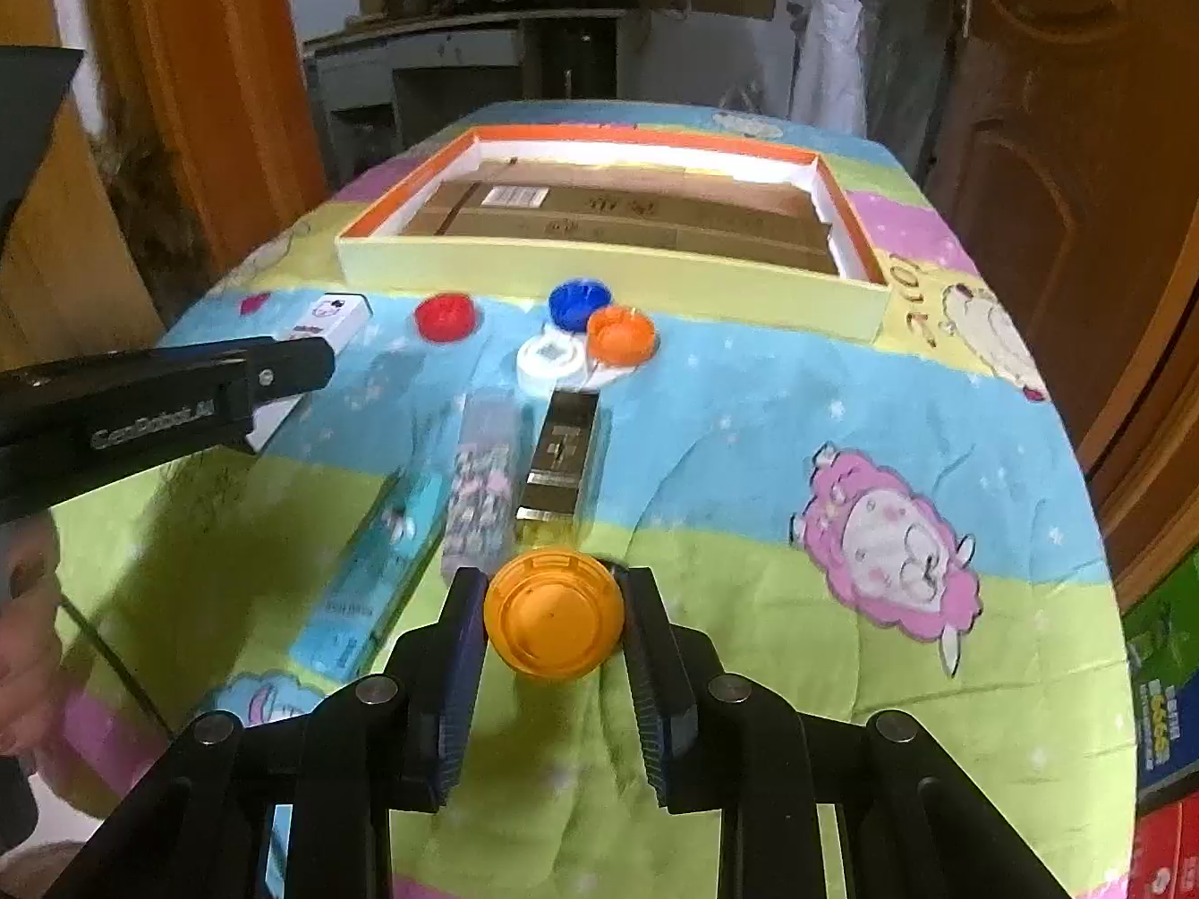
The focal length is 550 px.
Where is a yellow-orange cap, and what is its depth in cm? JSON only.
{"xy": [554, 612], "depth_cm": 10.5}
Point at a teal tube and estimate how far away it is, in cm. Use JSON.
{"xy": [369, 570], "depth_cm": 16.7}
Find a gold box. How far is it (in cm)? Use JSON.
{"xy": [563, 454], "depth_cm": 18.5}
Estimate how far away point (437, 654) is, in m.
0.081
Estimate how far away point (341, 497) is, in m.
0.199
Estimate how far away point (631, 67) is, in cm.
155.8
